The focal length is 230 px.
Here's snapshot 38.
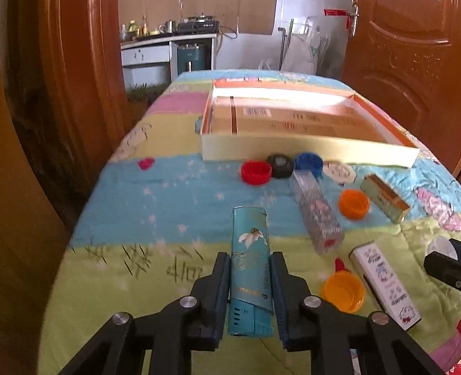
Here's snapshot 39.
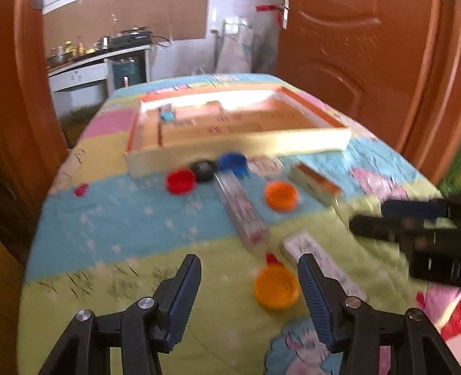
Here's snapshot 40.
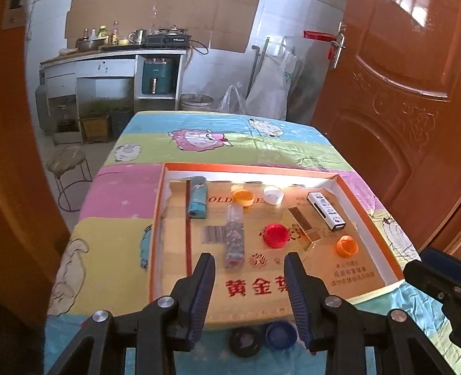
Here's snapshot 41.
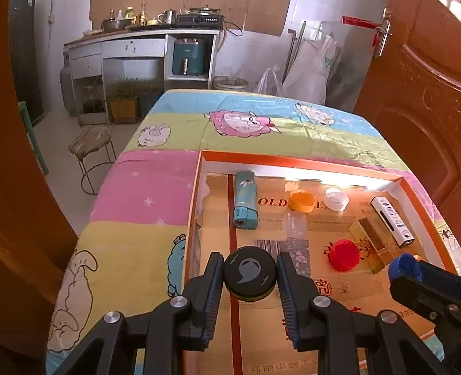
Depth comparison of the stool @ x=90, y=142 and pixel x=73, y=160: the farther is pixel x=73, y=160.
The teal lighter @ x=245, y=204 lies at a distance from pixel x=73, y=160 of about 60.8 inches.
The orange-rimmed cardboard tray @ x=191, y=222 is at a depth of 7.3 inches.
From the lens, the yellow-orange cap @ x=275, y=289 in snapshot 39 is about 5.4 inches away.
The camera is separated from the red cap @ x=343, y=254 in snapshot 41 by 7.1 inches.
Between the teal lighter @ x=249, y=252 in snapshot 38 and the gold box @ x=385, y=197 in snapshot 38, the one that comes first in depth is the teal lighter.
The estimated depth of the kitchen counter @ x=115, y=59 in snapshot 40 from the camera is 48.7 inches.
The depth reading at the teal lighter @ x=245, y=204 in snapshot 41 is 8.5 inches.
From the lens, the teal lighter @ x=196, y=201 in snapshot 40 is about 11.2 inches away.
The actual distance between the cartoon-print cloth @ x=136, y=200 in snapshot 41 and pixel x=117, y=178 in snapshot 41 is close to 2.0 inches.
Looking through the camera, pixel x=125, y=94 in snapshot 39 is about 21.2 inches away.
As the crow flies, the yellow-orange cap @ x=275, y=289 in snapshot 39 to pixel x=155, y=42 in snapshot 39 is 86.3 inches.
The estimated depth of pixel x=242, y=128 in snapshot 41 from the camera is 14.6 inches.
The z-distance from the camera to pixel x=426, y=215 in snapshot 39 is 4.6 inches.
